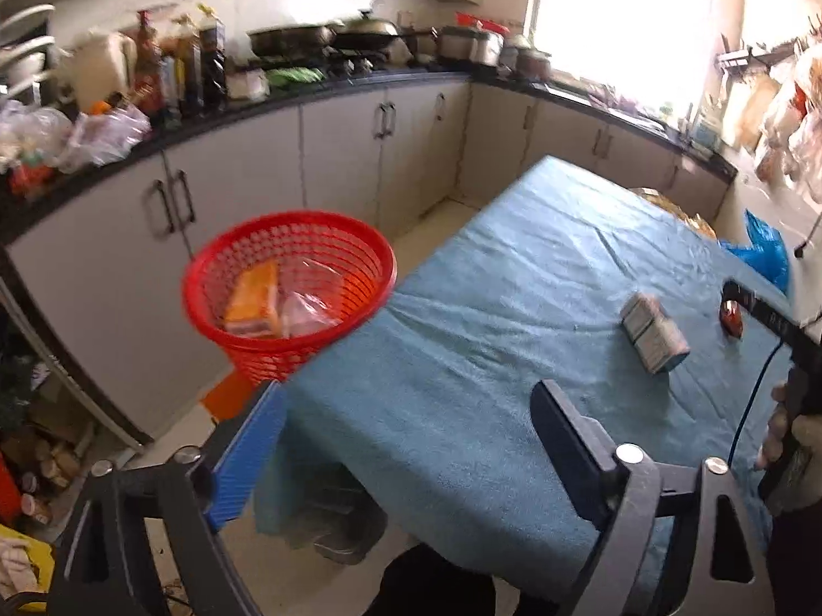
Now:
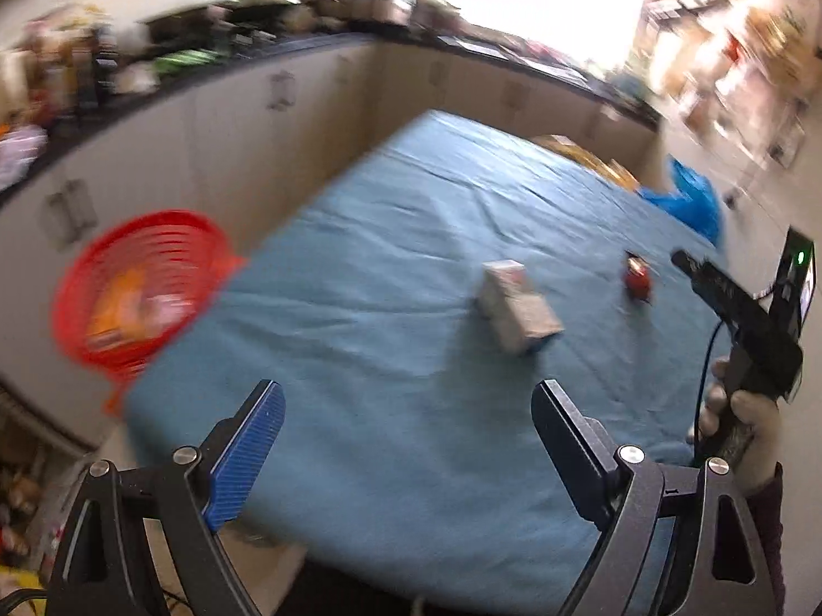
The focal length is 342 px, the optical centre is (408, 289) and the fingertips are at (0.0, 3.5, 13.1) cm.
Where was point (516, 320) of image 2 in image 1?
[664, 341]
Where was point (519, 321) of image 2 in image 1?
[666, 343]
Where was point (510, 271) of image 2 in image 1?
[653, 300]
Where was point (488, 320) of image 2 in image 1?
[634, 342]
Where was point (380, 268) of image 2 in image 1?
[538, 289]
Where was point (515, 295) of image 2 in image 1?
[661, 320]
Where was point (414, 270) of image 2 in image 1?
[567, 295]
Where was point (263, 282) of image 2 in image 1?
[438, 290]
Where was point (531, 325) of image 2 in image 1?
[675, 347]
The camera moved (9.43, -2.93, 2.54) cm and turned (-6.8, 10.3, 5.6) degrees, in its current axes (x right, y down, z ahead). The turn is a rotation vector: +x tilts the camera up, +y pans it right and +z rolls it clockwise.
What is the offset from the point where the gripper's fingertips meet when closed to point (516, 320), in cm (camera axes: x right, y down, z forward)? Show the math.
Same point in image 1: (664, 341)
Lens distortion: too large to triangulate
Depth by eye ~ 26.0 cm
Right of the camera ~ 8.5 cm
Down from the camera ~ 2.4 cm
Offset = (right, down, depth) - fingertips = (8.5, 2.4, 26.0) - (0.0, 3.5, 13.1) = (8.5, -1.1, 12.9) cm
Between the fingers? no
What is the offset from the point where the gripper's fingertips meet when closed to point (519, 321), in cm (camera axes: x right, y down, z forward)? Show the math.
Same point in image 1: (666, 343)
Lens distortion: too large to triangulate
Depth by eye ~ 25.7 cm
Right of the camera ~ 8.7 cm
Down from the camera ~ 2.5 cm
Offset = (right, down, depth) - fingertips = (8.7, 2.5, 25.7) - (0.0, 3.5, 13.1) = (8.7, -1.0, 12.6) cm
Between the fingers? no
